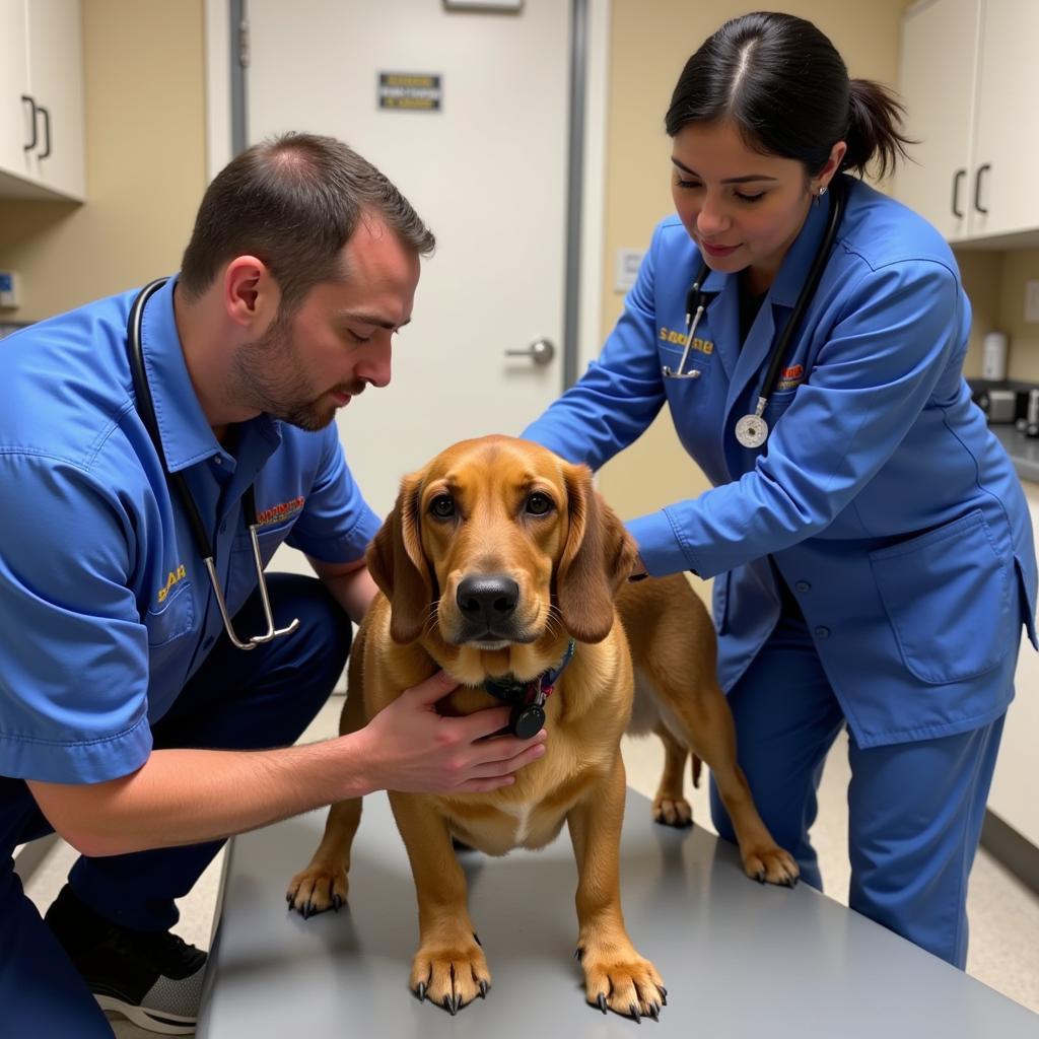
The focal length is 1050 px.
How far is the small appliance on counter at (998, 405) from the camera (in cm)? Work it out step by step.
Opposite edges: (974, 399), (1029, 399)
True size ≈ 18.7 cm
Size in the image = 1029 - 974 = 55 px
Depth = focal length * true size / size in the image = 1050 * 18.7 / 55 = 357.0 cm
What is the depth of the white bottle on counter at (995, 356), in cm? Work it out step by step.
Opposite edges: (997, 331), (994, 381)
True size ≈ 18.6 cm
Size in the image = sqrt((997 - 994)^2 + (381 - 331)^2) = 50 px
Depth = focal length * true size / size in the image = 1050 * 18.6 / 50 = 390.6 cm
